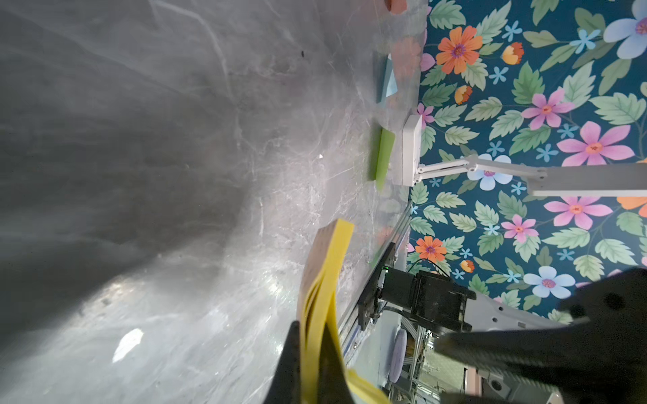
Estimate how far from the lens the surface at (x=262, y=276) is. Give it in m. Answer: Close to 0.167 m.
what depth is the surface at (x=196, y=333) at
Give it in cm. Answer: Maybe 12.8 cm.
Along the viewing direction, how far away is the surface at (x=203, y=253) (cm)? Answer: It's roughly 12.4 cm from the lens.
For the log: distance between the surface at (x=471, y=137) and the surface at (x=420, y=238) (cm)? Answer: About 31.4 cm apart.
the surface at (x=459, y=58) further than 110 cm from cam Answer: no
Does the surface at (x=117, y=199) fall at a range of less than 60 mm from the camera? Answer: no
